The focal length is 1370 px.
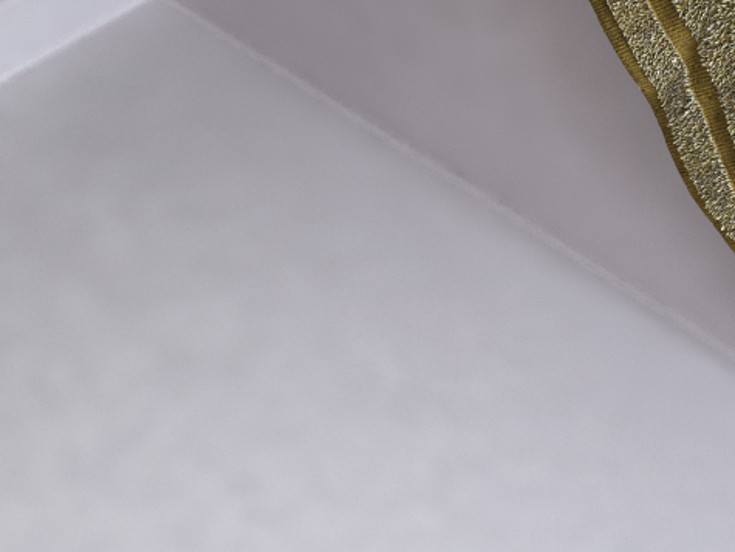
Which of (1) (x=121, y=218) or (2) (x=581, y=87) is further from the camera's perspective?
(1) (x=121, y=218)

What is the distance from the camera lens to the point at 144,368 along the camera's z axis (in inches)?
63.2

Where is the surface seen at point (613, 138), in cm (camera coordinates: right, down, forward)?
(29, -16, 163)

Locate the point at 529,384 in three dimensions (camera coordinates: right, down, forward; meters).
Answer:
(0.19, 0.13, 1.63)

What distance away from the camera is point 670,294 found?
170cm

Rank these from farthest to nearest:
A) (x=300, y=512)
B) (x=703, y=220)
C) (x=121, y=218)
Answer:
(x=121, y=218), (x=703, y=220), (x=300, y=512)

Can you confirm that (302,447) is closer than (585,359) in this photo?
Yes

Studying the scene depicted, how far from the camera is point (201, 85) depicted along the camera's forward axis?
196cm

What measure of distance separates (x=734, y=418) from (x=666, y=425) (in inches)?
3.3

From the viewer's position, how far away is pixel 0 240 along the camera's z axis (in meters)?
1.73

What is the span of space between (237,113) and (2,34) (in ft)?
1.13

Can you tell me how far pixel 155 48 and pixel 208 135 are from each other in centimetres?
21

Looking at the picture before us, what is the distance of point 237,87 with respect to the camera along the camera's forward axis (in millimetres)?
1959

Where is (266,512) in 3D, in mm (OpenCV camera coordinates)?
(-108, 254, 1487)

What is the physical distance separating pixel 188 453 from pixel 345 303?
0.29 meters

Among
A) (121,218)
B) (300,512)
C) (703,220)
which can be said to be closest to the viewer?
(300,512)

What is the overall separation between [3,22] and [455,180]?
2.17 feet

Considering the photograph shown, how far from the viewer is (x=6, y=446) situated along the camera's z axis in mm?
1519

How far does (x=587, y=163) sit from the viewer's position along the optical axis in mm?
1677

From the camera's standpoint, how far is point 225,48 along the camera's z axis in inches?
79.5

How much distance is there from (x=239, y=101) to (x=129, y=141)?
17 centimetres

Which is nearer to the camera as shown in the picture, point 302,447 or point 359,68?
point 302,447

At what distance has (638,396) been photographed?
1.63 meters
